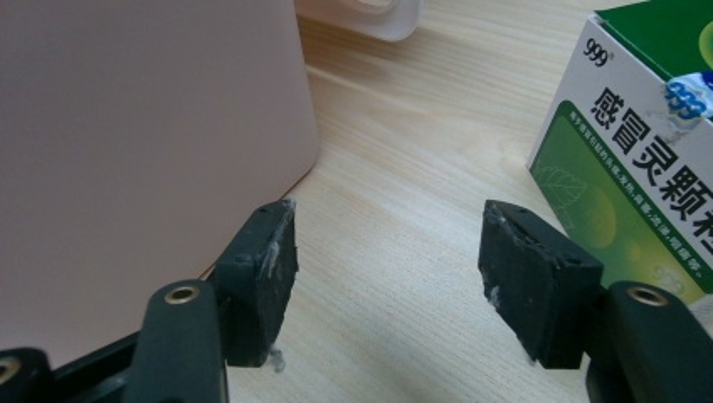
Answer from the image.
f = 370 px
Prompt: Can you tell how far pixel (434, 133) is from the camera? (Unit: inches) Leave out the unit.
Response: 7.9

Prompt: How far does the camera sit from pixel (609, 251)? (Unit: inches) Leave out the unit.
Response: 5.2

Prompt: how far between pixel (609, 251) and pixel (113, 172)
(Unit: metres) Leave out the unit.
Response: 0.167

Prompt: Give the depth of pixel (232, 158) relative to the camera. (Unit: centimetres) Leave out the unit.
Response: 14.1

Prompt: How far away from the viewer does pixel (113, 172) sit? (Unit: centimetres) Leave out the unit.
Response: 10.6

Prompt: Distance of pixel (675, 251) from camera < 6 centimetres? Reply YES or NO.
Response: NO

